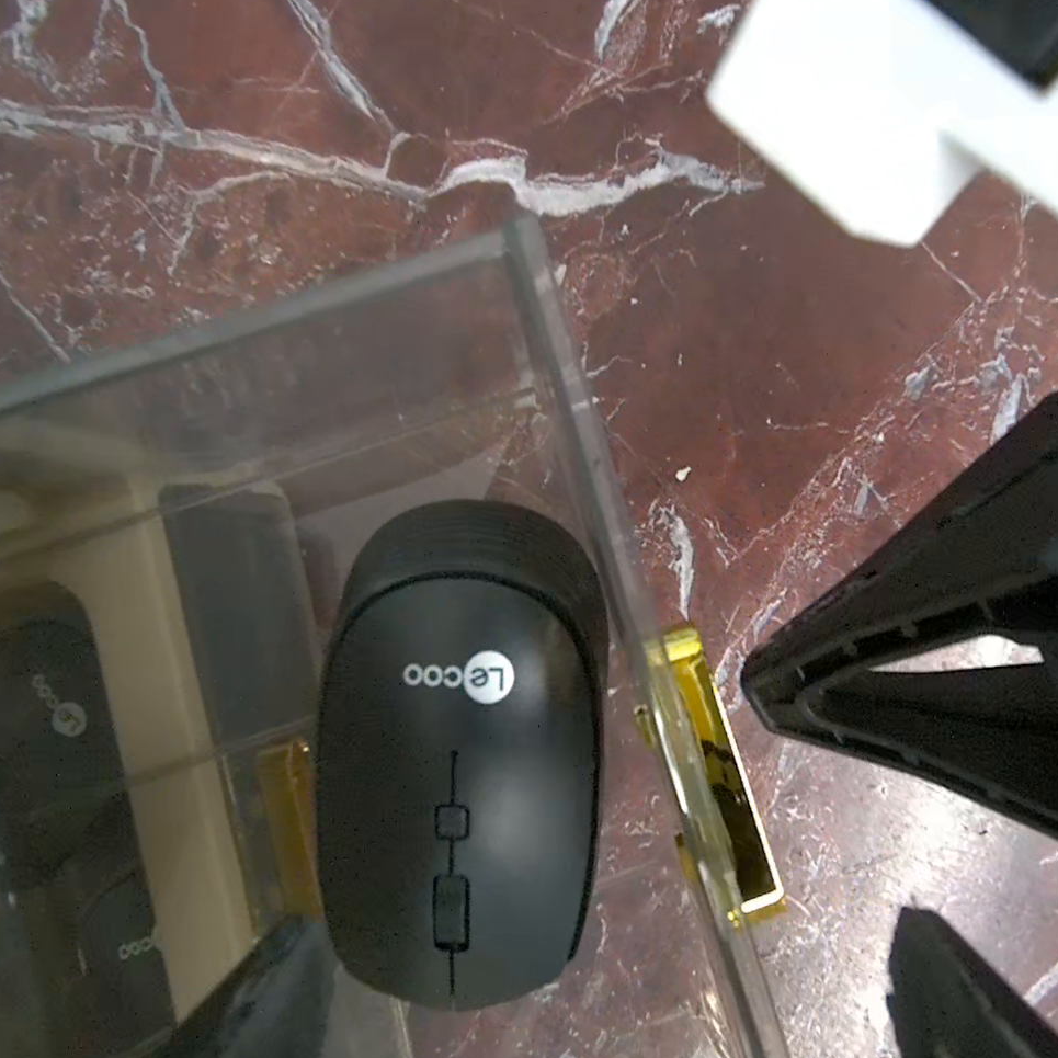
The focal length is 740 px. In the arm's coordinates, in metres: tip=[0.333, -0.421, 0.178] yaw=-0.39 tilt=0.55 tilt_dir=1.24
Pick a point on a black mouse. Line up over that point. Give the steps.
Black mouse: at (458, 713)
Going straight down, the gripper lands at: (622, 719)
Gap right in the picture ≈ -0.029 m
Gap up in the picture ≈ 0.021 m
Picture right, in the arm's axes = (cos(yaw), sin(yaw)) = (cos(-0.39), sin(-0.39)) = (0.925, -0.380)
Picture up, in the arm's axes = (-sin(yaw), cos(yaw)) = (0.380, 0.925)
Move = gap right × picture right + gap up × picture up = -0.029 × (0.925, -0.380) + 0.021 × (0.380, 0.925) = (-0.019, 0.030) m
Goal = tip + move = (0.333, -0.421) + (-0.019, 0.030) = (0.314, -0.391) m
Length of the move = √((-0.019)² + 0.030²) = 0.036 m
Lined up to begin with (within 0.02 m)? 0.036 ≥ 0.02, so no
